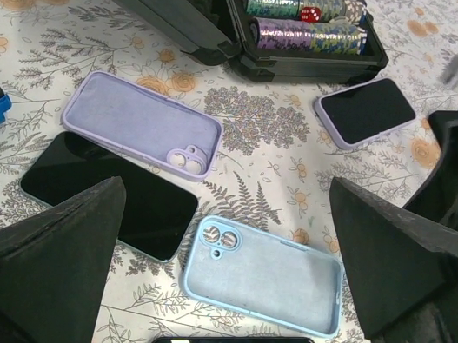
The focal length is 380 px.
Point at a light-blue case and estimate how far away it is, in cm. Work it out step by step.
Location: (256, 273)
Endpoints: (190, 252), (340, 298)
Size in pixels = √((340 - 190)² + (298 - 252)²) = 157 px
True size ≈ 15.3 cm
Distance from the camera = focal length × true size / size in pixels = 380 × 15.3 / 157 = 37.0 cm
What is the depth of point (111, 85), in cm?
38.9
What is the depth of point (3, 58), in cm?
36.8
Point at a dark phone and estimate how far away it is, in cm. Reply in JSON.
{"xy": [369, 108], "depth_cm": 48.9}
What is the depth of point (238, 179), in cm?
39.0
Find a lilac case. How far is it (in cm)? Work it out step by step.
Location: (142, 125)
Endpoints: (73, 96), (215, 155)
Size in pixels = √((215 - 73)² + (155 - 96)²) = 154 px
True size ≈ 15.3 cm
Distance from the camera = focal length × true size / size in pixels = 380 × 15.3 / 154 = 37.8 cm
